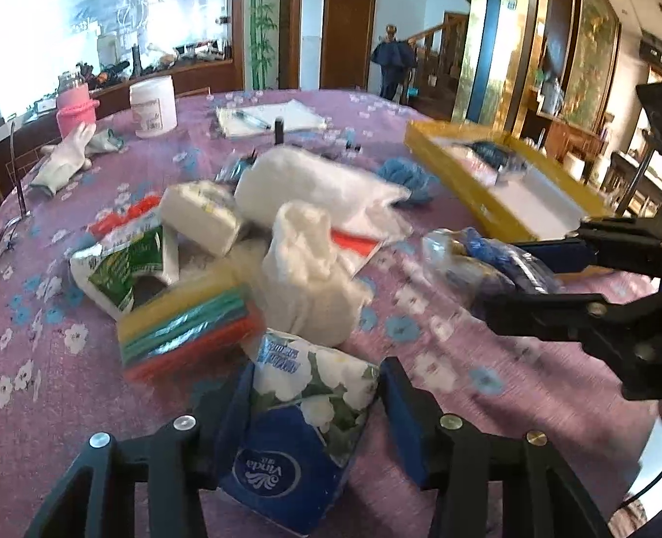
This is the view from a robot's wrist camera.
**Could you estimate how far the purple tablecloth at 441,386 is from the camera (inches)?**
6.0 in

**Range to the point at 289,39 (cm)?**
105.4 cm

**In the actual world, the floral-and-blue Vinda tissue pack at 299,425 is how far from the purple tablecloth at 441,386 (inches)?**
3.7 in

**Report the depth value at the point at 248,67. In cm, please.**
113.5 cm

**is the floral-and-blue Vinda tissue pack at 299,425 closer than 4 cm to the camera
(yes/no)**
no

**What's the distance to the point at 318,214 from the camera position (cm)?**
14.6 cm

